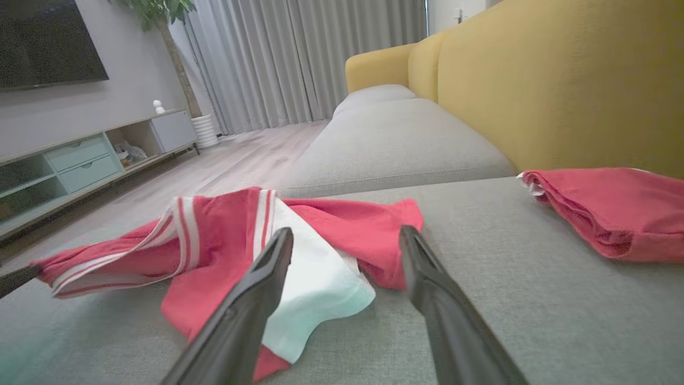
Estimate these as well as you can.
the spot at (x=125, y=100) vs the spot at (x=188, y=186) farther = The spot at (x=125, y=100)
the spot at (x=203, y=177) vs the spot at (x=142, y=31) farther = The spot at (x=142, y=31)
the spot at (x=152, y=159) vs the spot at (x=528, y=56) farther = The spot at (x=152, y=159)
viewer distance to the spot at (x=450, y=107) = 1.14 metres
